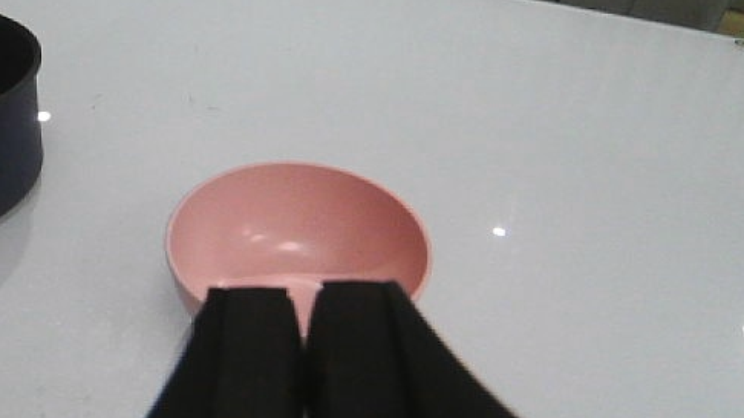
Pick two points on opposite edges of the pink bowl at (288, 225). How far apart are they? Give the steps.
Physical size ≈ 13.7 cm
Edge pixels: (168, 223), (427, 270)
Apparent size = sqrt((427 - 168)^2 + (270 - 223)^2) = 263 px
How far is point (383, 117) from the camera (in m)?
0.61
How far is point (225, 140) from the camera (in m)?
0.56
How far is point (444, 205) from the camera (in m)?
0.52
